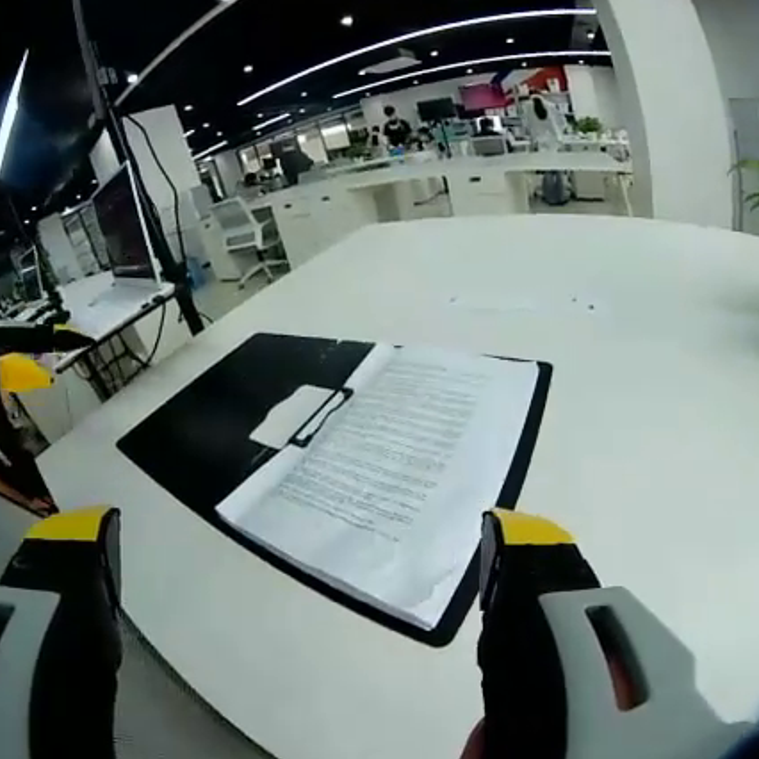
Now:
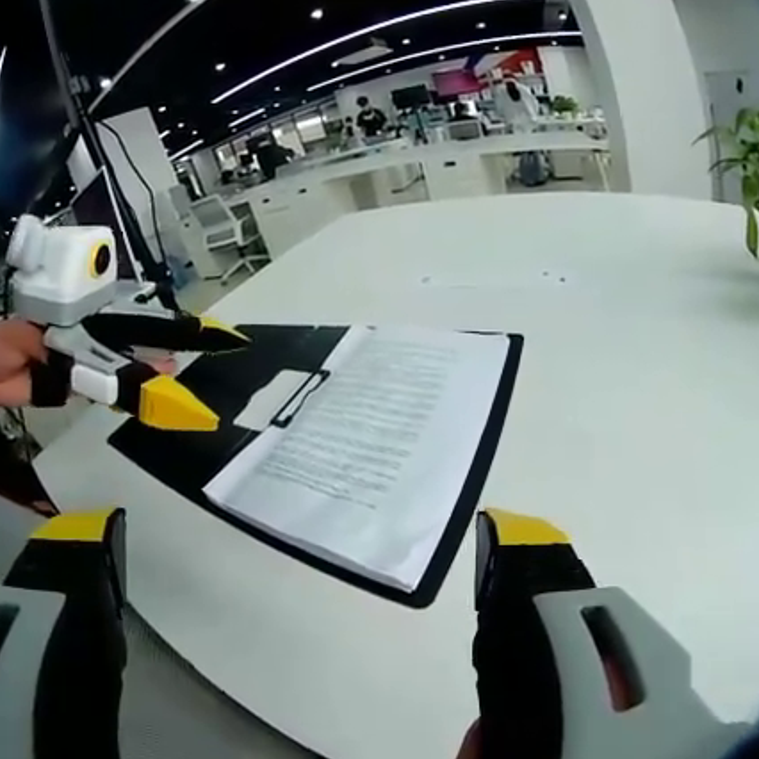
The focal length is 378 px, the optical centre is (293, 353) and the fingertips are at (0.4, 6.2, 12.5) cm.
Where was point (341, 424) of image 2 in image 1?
[364, 449]
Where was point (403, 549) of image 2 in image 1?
[425, 586]
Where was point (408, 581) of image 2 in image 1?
[428, 619]
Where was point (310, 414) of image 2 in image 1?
[332, 435]
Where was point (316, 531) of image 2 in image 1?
[335, 562]
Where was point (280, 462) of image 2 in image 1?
[299, 485]
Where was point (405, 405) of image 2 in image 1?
[432, 432]
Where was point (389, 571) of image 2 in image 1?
[409, 608]
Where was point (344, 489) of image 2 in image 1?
[367, 518]
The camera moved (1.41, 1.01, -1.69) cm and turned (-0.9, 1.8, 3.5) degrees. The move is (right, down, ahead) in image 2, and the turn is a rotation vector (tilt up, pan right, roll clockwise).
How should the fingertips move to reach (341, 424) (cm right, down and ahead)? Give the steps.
Match in image 1: (364, 449)
Lens distortion: too large to triangulate
Depth ≈ 35.9 cm
Right of the camera ≈ 4.6 cm
Down from the camera ≈ 6.9 cm
Offset = (right, down, depth) - fingertips = (4.6, 6.9, 35.9) - (0.4, 6.2, 12.5) = (4.2, 0.7, 23.4) cm
Would closing now pinch that exact spot? no
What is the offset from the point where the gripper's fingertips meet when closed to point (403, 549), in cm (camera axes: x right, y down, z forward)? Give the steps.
Match in image 1: (425, 586)
Lens distortion: too large to triangulate
Depth ≈ 22.4 cm
Right of the camera ≈ 7.5 cm
Down from the camera ≈ 13.3 cm
Offset = (right, down, depth) - fingertips = (7.5, 13.3, 22.4) - (0.4, 6.2, 12.5) = (7.1, 7.1, 9.9) cm
Would closing now pinch that exact spot? no
